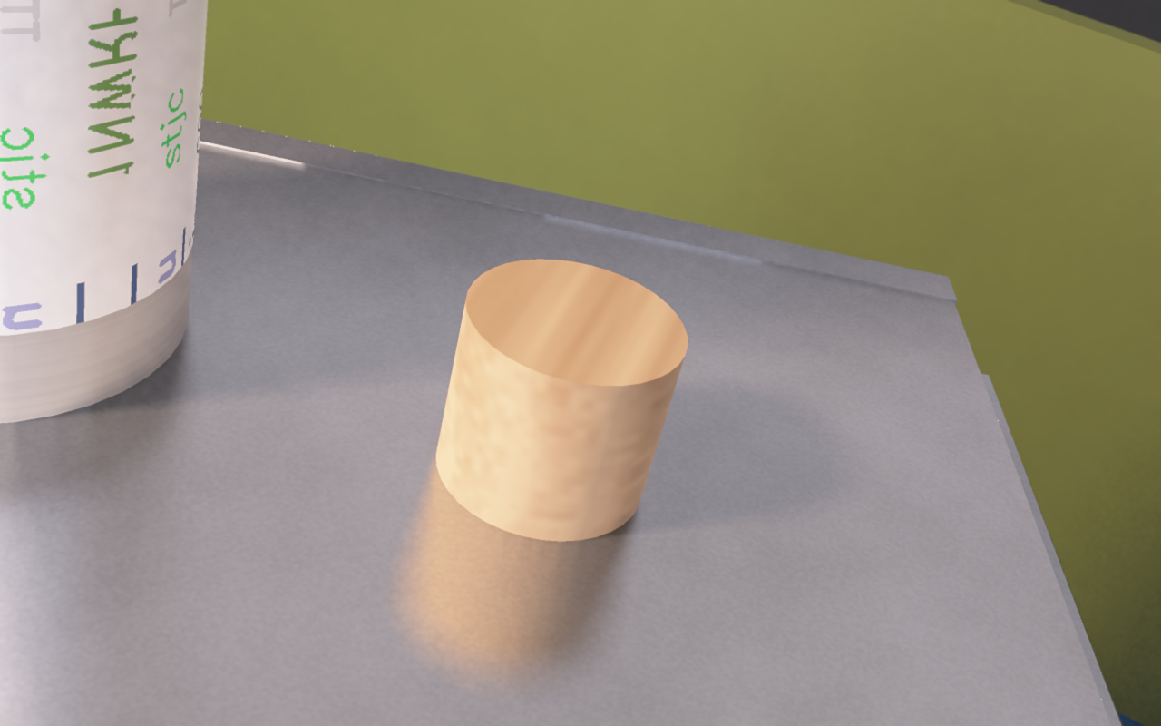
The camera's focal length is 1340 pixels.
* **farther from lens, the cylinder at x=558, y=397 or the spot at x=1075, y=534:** spot at x=1075, y=534
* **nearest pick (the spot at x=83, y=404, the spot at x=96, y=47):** spot at x=96, y=47
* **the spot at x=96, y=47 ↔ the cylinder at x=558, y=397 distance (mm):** 73
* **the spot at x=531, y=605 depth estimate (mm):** 181
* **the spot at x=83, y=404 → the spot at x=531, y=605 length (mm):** 72
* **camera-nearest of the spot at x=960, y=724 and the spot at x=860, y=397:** spot at x=960, y=724
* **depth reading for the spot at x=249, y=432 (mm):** 198
